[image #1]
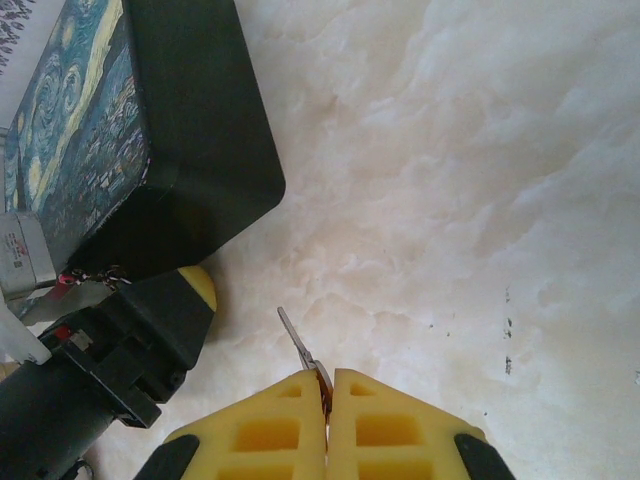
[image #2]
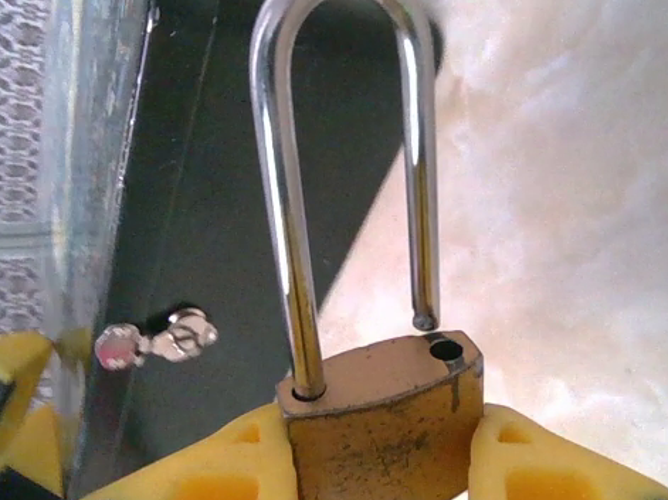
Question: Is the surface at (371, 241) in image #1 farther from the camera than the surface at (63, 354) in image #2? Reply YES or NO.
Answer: NO

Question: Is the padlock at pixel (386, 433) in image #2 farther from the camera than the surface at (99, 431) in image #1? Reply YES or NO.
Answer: NO

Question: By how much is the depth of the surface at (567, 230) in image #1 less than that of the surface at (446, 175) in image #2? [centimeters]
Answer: 2.6 cm

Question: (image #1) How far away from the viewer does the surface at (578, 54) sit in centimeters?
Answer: about 14.1 cm

